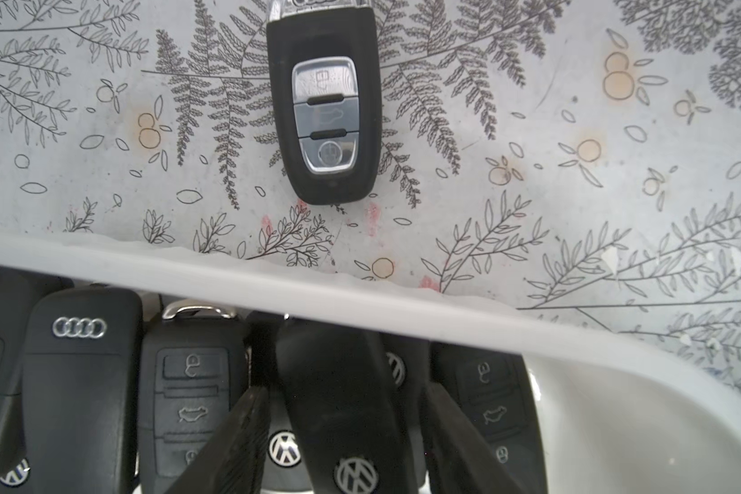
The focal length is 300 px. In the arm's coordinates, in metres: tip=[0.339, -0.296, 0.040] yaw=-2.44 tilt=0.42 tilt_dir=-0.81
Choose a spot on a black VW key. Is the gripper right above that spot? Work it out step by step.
Black VW key: pixel (346, 426)
Where the gripper would land: (339, 398)
Gap right in the picture ≈ 0.002 m
Gap up in the picture ≈ -0.001 m
Picture right, in the arm's axes = (cos(yaw), sin(yaw)) = (cos(-2.44), sin(-2.44)) = (-0.764, -0.645)
Picture up, in the arm's axes = (-sin(yaw), cos(yaw)) = (0.645, -0.764)
Move = gap right × picture right + gap up × picture up = 0.002 × (-0.764, -0.645) + (-0.001) × (0.645, -0.764) = (-0.002, -0.001) m
Goal = tip + move = (0.339, -0.296) + (-0.002, -0.001) = (0.337, -0.297) m
Length of the move = √((-0.002)² + (-0.001)²) = 0.002 m
Lined up (within 0.02 m)? 0.002 < 0.02, so yes
